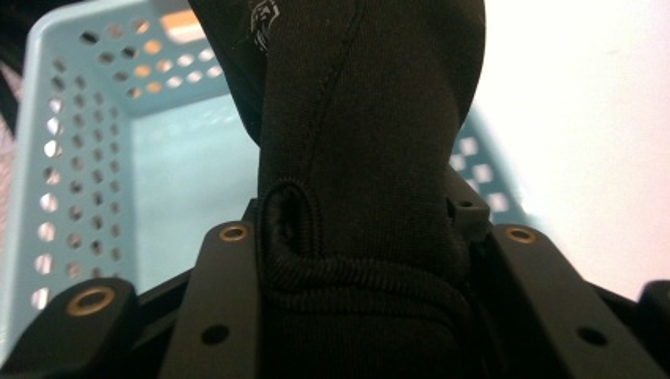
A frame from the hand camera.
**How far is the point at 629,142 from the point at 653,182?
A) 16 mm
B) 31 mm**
B)

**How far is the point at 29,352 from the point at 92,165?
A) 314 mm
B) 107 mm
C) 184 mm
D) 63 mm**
C)

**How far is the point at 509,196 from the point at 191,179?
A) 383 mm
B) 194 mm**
B)

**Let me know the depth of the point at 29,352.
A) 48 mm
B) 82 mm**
A)

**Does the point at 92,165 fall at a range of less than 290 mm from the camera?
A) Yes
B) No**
A)

